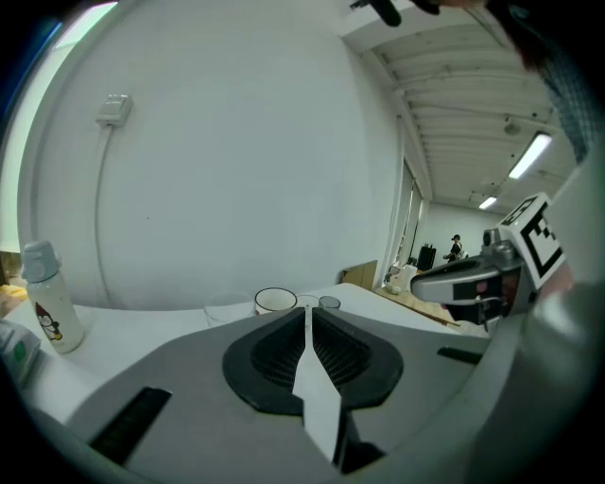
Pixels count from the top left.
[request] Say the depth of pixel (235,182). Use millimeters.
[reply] 395 millimetres.
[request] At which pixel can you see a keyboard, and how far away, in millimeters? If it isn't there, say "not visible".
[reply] not visible
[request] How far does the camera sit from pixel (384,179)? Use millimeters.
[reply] 1082 millimetres.
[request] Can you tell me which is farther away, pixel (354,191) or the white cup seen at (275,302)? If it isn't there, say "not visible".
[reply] Pixel (354,191).
